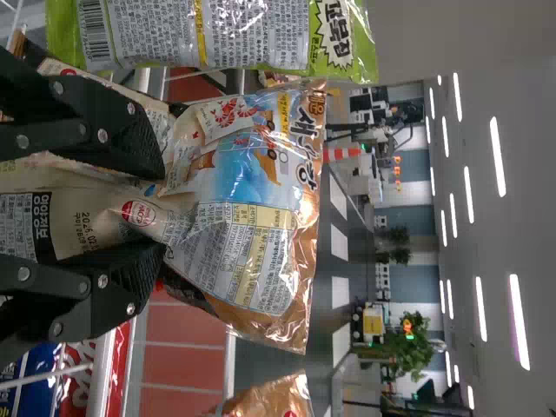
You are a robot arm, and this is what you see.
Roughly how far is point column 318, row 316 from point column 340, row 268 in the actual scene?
roughly 1.570 m

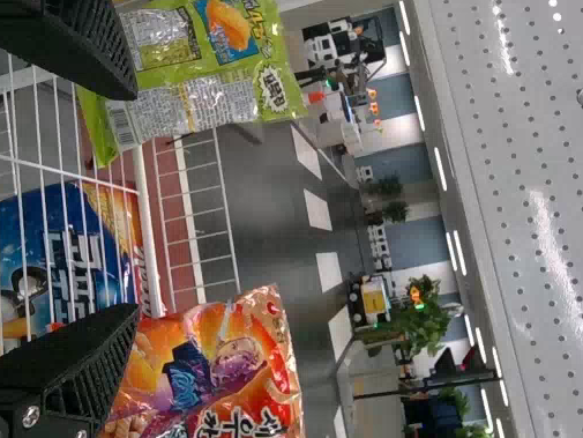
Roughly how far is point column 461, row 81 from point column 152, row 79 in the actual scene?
roughly 0.307 m

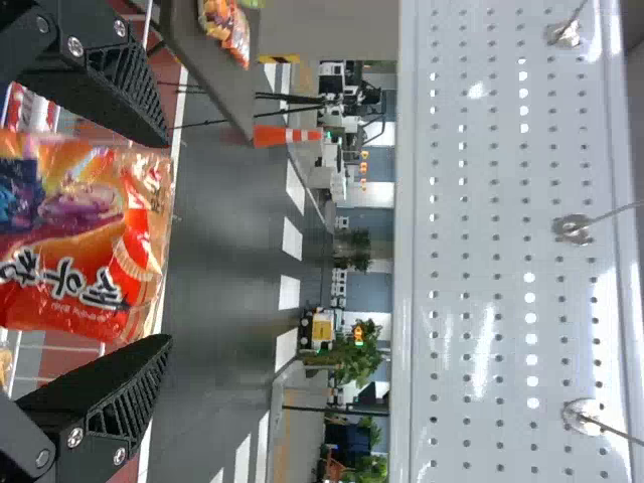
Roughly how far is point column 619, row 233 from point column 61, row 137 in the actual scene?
roughly 0.448 m

